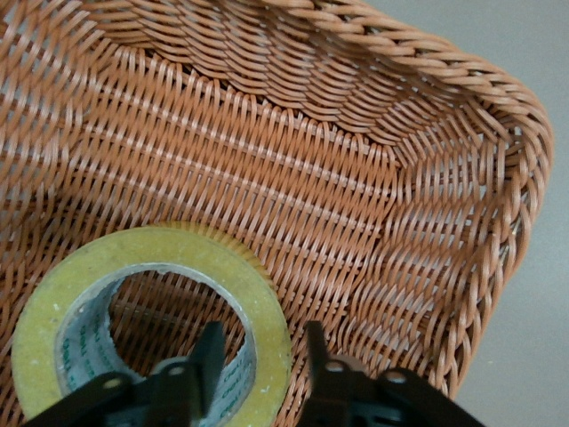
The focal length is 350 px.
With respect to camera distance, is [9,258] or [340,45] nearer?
[340,45]

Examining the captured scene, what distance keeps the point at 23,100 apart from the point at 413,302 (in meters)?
0.202

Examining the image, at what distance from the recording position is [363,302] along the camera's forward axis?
0.191 meters

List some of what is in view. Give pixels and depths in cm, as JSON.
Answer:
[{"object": "tape", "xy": [159, 245], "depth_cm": 14.0}]

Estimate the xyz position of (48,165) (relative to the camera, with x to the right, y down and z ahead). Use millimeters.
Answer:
(-120, -25, 172)

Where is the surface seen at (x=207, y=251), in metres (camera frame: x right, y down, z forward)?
(-0.033, 0.015, 0.142)

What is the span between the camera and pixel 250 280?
14.4 centimetres

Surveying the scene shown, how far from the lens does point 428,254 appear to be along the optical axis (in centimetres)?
16.6

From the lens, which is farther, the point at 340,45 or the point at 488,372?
the point at 488,372

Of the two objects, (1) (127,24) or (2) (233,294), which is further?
(1) (127,24)

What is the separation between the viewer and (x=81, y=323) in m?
0.155

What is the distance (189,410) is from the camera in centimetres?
8.9

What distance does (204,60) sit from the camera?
17.3 cm

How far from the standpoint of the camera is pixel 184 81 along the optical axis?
0.181 meters

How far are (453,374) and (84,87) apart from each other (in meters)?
0.219

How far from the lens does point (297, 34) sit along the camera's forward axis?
0.488ft

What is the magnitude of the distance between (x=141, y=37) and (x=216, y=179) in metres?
0.078

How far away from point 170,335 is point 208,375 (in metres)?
0.074
